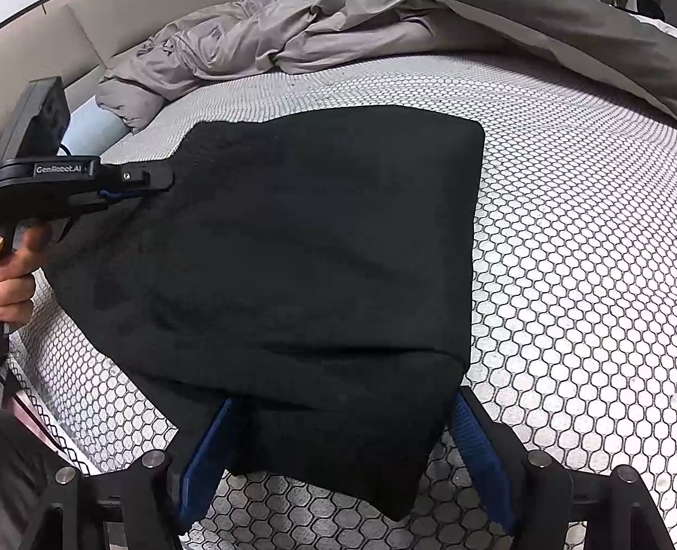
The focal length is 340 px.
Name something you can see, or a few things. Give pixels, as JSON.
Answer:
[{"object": "rumpled grey duvet", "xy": [330, 25]}, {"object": "bed", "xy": [601, 259]}]

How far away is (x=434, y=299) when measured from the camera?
116mm

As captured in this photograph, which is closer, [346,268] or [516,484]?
[516,484]

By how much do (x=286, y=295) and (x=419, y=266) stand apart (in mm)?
52

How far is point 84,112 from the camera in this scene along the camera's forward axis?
59.4 centimetres

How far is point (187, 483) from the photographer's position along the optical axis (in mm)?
60

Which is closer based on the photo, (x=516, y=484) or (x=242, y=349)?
(x=516, y=484)

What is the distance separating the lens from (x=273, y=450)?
102mm

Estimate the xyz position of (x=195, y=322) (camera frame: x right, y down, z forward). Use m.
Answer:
(-0.060, 0.019, 0.131)

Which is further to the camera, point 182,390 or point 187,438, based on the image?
point 182,390

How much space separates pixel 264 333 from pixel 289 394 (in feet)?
0.086

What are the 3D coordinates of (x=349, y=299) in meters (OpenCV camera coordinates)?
(0.004, 0.009, 0.121)

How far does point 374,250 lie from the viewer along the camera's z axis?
0.433ft

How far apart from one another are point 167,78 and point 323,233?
0.798 m

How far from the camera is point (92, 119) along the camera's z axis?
60.6 centimetres

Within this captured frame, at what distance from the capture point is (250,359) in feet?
0.377

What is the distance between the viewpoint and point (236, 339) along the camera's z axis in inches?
4.79

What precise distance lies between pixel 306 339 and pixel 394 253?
47 millimetres
